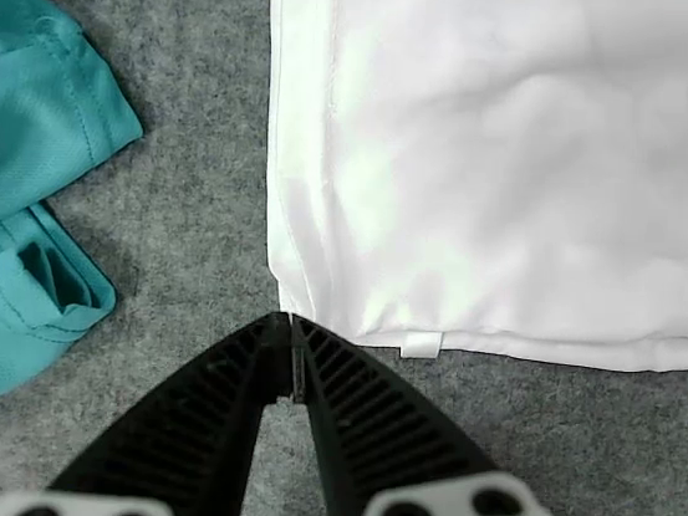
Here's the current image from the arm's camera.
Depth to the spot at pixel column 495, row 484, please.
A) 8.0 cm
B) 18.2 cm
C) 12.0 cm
A)
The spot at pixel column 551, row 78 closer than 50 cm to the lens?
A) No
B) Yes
B)
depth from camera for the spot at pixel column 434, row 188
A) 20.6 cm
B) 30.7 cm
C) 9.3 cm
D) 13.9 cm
A)
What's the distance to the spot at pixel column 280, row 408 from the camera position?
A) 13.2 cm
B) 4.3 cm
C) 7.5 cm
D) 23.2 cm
D)
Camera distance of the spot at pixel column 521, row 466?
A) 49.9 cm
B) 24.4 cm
B)
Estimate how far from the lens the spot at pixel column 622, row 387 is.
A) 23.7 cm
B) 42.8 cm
A)
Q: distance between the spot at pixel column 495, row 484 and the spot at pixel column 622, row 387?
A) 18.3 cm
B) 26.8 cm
A)
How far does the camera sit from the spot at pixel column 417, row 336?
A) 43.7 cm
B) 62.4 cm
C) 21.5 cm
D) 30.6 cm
C)
